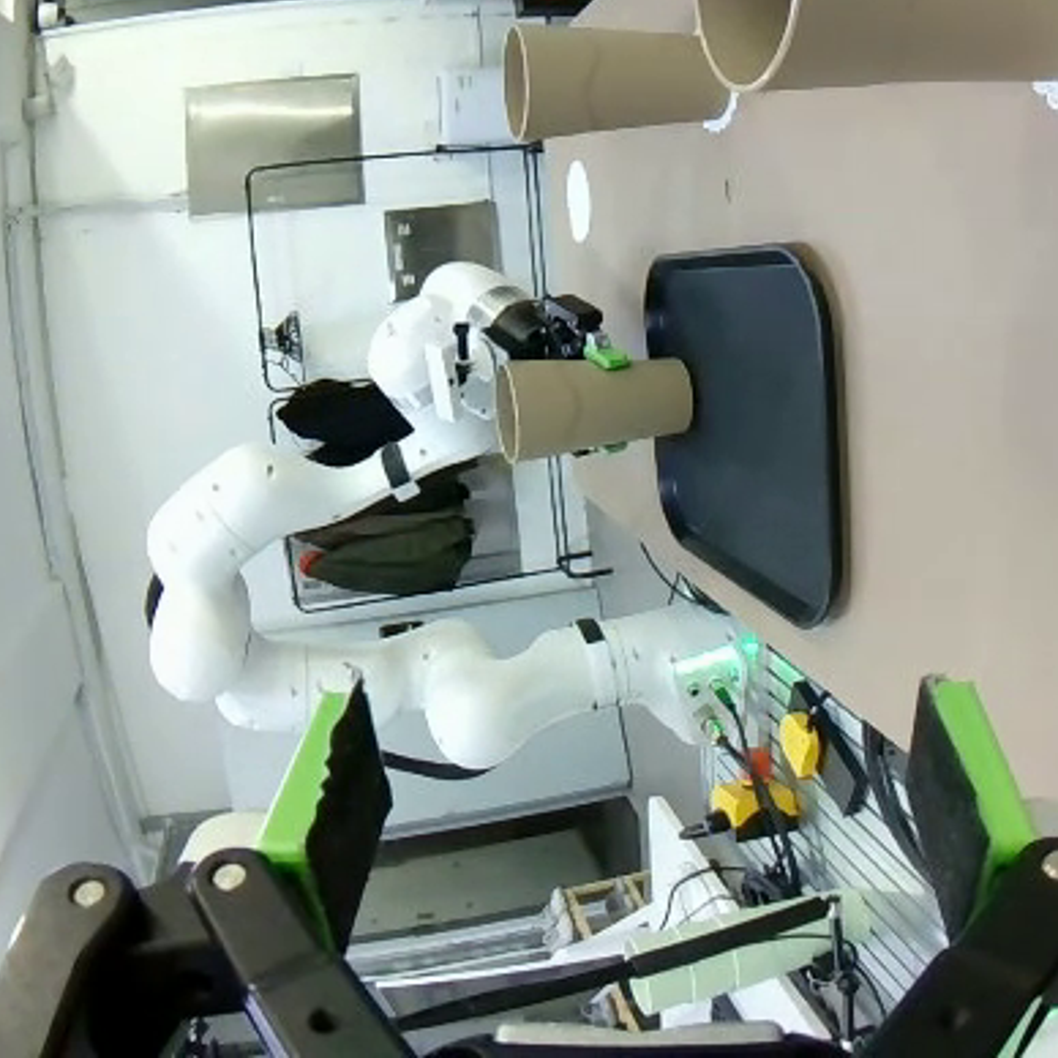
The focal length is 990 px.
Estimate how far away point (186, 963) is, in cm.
9.1
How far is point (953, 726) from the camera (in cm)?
12.4
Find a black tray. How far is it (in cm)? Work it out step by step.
Location: (753, 497)
Edges: (734, 251), (761, 602)
Size in the image = √((761 - 734)² + (602 - 251)²) = 352 px
True size ≈ 26.4 cm
Depth = focal length × true size / size in the image = 990 × 26.4 / 352 = 74.2 cm
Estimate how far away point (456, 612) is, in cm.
455.4
